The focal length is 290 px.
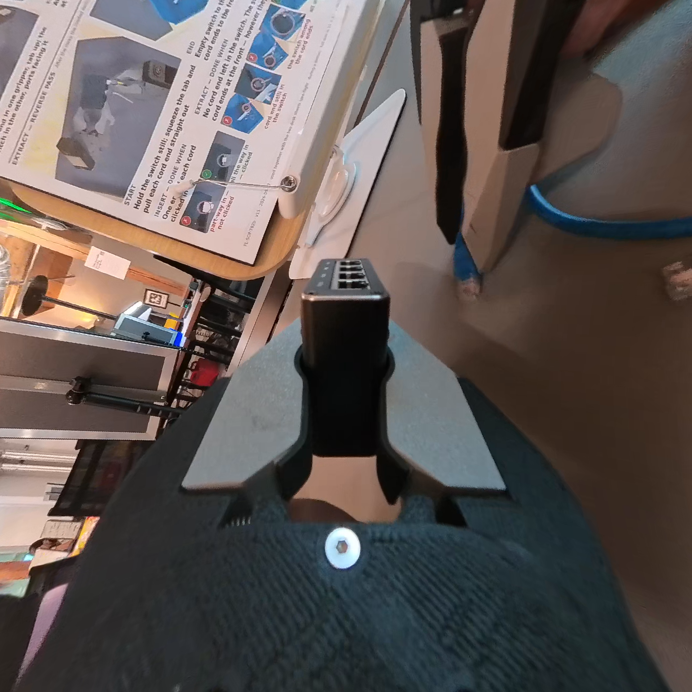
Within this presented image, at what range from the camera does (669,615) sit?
3.16 inches

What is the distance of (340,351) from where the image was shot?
0.303ft

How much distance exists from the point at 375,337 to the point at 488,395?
8.2 cm

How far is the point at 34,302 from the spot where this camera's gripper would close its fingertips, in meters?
3.860

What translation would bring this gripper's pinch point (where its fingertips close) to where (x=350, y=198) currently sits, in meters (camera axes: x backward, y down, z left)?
(-0.191, -0.159, -0.006)

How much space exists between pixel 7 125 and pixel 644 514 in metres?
0.442

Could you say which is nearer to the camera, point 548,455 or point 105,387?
point 548,455

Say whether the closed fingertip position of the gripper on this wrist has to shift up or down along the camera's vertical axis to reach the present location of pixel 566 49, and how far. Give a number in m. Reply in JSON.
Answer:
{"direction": "up", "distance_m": 0.085}

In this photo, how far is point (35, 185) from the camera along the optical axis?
0.220 m

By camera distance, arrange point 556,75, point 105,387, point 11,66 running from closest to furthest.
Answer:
point 556,75 → point 11,66 → point 105,387

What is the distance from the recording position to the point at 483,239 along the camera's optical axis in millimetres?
138

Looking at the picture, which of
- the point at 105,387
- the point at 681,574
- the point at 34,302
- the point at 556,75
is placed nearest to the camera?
the point at 681,574

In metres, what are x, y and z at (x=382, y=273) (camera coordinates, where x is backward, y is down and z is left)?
(-0.247, -0.061, -0.031)

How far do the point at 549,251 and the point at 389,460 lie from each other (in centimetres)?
13.2

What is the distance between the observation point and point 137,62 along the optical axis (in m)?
0.231

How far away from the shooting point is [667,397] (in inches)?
3.68

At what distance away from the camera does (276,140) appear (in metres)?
0.229

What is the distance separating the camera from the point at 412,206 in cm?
24.3

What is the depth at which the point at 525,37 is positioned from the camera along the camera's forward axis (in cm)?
8.1

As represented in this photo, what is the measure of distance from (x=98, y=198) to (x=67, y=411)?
22.98 inches

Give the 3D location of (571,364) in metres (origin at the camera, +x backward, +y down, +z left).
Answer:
(-0.117, 0.007, -0.091)

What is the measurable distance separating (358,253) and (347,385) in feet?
0.726

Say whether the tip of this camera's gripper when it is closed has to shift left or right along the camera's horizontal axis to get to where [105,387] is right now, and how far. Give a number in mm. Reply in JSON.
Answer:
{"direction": "left", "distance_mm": 501}

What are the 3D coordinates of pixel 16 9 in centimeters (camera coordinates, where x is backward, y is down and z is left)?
(-23.9, -27.7, 27.1)

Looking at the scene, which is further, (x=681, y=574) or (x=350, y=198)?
(x=350, y=198)

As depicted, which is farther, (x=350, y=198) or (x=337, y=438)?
(x=350, y=198)

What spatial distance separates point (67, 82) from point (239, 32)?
14.1 centimetres
